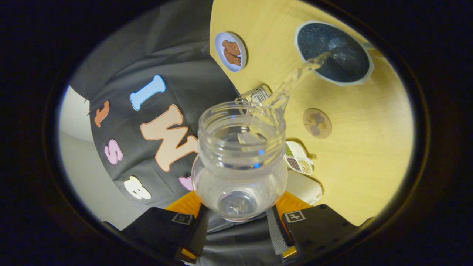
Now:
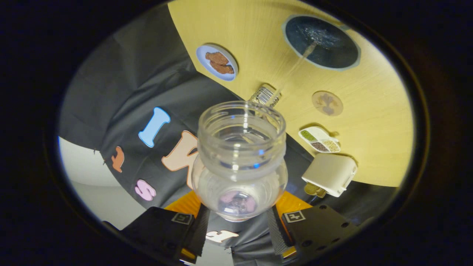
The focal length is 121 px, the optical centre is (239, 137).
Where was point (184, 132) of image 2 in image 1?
[172, 105]
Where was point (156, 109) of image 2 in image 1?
[156, 77]
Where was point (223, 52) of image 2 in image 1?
[239, 43]
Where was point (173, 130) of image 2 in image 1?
[163, 101]
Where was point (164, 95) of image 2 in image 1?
[169, 67]
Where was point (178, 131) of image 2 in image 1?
[167, 103]
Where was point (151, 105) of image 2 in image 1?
[154, 72]
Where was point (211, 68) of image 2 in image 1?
[223, 55]
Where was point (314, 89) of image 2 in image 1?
[309, 105]
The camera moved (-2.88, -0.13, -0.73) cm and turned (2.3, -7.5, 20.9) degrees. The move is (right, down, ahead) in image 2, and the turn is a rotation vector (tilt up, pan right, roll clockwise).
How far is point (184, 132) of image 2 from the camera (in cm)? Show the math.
In image 1: (172, 105)
Lens distortion: too large to triangulate
Depth by eye ≈ 66.4 cm
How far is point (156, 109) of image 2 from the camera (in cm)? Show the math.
In image 1: (156, 77)
Lens distortion: too large to triangulate
Depth by eye ≈ 66.3 cm
